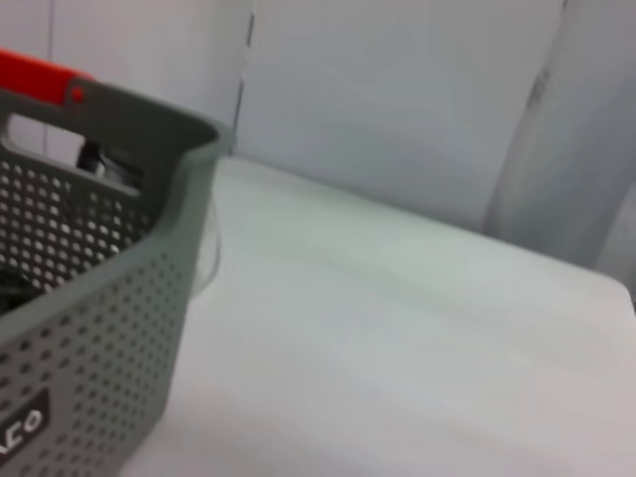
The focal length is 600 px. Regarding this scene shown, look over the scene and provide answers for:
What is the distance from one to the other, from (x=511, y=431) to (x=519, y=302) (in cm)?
23.4

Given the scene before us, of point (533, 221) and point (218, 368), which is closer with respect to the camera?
point (218, 368)

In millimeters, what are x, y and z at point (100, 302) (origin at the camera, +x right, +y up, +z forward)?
(-89, -26, 257)

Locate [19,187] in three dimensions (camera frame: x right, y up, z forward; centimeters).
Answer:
(-19.8, 3.7, 41.6)

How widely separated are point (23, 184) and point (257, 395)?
0.711ft

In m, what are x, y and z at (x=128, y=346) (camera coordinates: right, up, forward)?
(-0.089, -0.051, 0.297)

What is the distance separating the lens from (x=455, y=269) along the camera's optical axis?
2.322ft

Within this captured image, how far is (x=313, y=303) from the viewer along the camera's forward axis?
56.6 centimetres

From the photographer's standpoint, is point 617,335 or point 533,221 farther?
point 533,221

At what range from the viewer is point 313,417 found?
1.388 feet

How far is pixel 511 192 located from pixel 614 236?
159 mm

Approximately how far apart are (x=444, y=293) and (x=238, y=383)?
0.939 feet

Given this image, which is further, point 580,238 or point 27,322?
point 580,238

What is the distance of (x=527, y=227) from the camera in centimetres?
88.6

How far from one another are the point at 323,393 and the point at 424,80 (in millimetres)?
517

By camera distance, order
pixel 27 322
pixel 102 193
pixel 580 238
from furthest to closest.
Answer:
pixel 580 238 → pixel 102 193 → pixel 27 322

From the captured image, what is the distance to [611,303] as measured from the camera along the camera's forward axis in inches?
27.99

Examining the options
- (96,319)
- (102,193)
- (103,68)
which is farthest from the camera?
(103,68)

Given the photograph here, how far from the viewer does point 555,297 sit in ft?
2.277

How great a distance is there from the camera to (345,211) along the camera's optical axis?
0.810m

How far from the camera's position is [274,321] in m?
0.525

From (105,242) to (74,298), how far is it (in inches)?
7.51

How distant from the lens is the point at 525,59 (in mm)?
789
